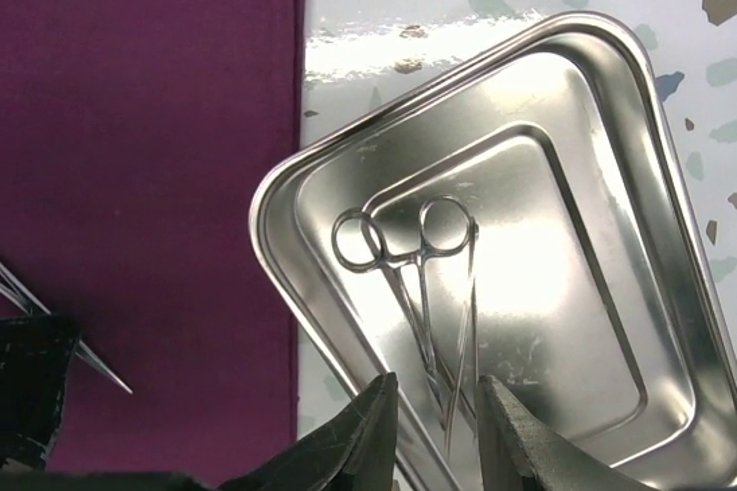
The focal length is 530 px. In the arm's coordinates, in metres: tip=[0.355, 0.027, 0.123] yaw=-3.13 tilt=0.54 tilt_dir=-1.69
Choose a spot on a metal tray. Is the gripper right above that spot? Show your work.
Metal tray: pixel (601, 328)
Where the gripper would land: (421, 283)
Error right in the picture ≈ 0.092 m
Error up in the picture ≈ -0.026 m
Picture right, in the arm's axes = (cos(yaw), sin(yaw)) = (cos(-3.13), sin(-3.13)) = (-1.000, -0.012)
Picture up, in the arm's axes = (-sin(yaw), cos(yaw)) = (0.012, -1.000)
Move = error right × picture right + error up × picture up = 0.092 × (-1.000, -0.012) + (-0.026) × (0.012, -1.000) = (-0.092, 0.025) m
Goal = tip + move = (0.355, 0.027) + (-0.092, 0.025) = (0.263, 0.052) m
Length of the move = √((-0.092)² + 0.025²) = 0.095 m
Lined up (within 0.02 m)? 0.095 ≥ 0.02, so no
